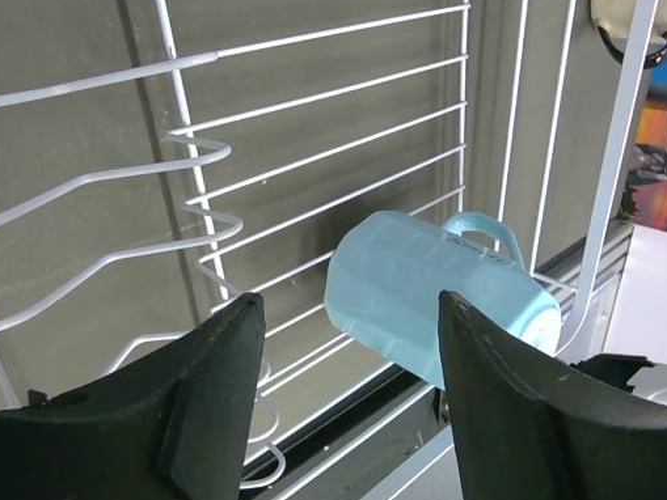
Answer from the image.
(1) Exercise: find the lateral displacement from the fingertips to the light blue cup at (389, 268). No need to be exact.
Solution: 0.02m right, approximately.
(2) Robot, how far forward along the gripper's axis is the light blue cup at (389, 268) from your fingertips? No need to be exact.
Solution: 0.08m more.
